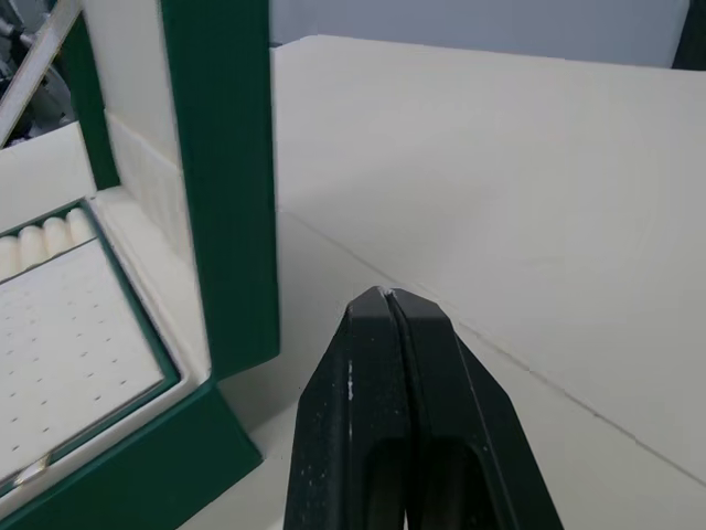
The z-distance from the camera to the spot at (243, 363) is 0.15 m.
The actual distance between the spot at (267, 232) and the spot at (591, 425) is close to 0.15 m.
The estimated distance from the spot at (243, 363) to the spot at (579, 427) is 0.13 m.
